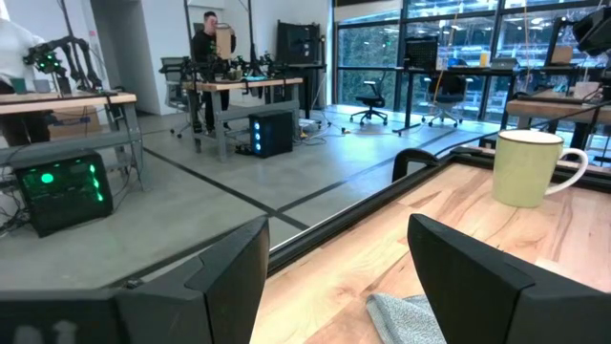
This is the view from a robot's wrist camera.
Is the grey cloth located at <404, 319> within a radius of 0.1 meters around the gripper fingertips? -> Nope.
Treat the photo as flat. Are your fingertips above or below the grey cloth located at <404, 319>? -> Above.
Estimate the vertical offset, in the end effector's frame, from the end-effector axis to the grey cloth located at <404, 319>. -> Down by 0.165 meters.
